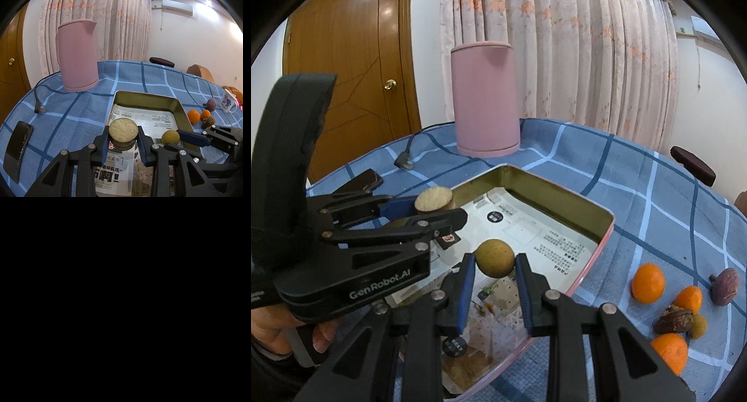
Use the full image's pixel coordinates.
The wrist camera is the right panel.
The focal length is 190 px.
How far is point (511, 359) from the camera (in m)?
0.077
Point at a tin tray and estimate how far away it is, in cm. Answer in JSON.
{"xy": [598, 248], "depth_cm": 12.6}
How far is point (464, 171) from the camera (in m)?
0.315
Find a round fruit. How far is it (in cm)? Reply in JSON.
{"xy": [495, 258], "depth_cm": 11.3}
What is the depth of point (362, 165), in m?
0.332
